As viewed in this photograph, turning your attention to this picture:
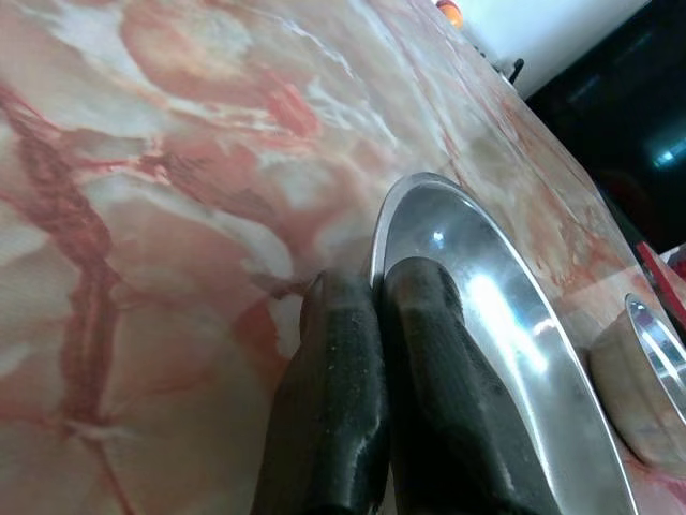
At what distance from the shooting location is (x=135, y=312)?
11.9cm

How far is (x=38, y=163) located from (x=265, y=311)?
0.263 feet

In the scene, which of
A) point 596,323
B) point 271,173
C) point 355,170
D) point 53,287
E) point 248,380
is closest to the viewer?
point 53,287

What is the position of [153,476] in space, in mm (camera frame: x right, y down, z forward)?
(-46, 52, 104)

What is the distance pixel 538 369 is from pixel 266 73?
0.219 metres

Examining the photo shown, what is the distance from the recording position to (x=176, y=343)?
12.4 cm

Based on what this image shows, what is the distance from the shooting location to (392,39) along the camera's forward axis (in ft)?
1.491

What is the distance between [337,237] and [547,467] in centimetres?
15.0

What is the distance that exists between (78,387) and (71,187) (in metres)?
0.059

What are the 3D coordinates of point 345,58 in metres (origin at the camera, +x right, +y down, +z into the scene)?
(0.000, -0.154, 0.331)

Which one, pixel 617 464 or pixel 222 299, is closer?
pixel 222 299

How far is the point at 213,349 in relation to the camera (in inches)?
5.16

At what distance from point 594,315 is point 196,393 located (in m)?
0.416

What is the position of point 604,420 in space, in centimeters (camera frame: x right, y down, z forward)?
(13.2, 8.2, 22.1)

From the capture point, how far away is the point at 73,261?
0.376 ft

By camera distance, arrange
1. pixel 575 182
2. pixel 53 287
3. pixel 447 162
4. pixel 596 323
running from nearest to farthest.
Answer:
pixel 53 287, pixel 447 162, pixel 596 323, pixel 575 182

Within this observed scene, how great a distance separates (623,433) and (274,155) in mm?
304

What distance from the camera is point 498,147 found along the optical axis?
1.691 ft

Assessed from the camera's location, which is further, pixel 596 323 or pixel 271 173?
pixel 596 323

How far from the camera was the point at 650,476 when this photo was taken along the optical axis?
0.971 ft

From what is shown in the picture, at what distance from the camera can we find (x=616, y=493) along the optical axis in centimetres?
20.1

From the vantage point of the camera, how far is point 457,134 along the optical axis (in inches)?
16.80

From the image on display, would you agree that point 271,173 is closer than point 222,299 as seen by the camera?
No
